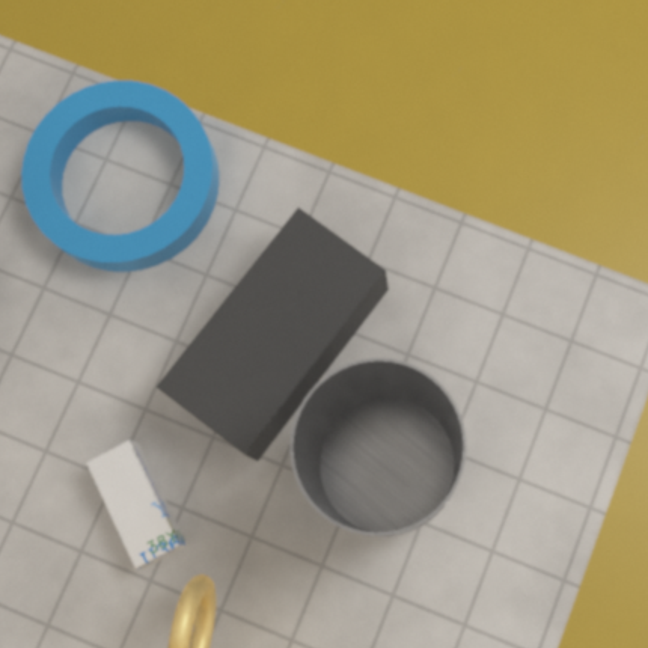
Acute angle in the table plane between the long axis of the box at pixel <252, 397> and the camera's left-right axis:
53 degrees
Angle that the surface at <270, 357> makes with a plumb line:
90 degrees
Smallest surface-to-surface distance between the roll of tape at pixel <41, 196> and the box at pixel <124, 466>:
98 mm
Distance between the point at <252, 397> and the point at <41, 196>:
174 mm
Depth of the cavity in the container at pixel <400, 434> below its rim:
129 mm
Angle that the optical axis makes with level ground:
79 degrees
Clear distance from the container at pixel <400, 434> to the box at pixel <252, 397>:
20 mm
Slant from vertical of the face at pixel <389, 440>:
90 degrees
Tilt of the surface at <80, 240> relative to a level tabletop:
0 degrees
